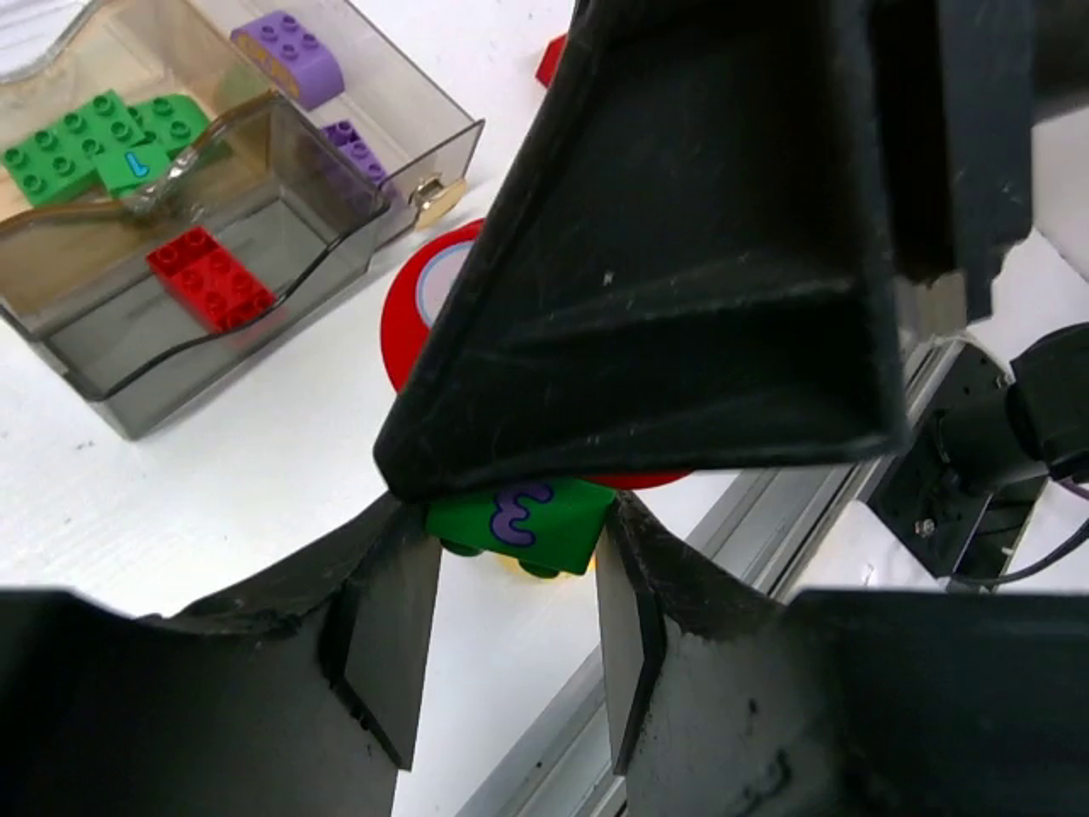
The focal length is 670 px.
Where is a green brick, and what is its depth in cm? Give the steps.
Position in the image: (123, 169)
Endpoints: (101, 178), (164, 152)
Size in the image = √((164 - 101)² + (178 - 152)²) = 68 px
Real size ≈ 3.1 cm
Distance from the camera = focal length · real size / size in the image = 670 · 3.1 / 68 = 30.5 cm
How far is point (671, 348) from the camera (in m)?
0.096
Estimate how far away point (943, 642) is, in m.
0.035
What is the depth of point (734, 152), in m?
0.083
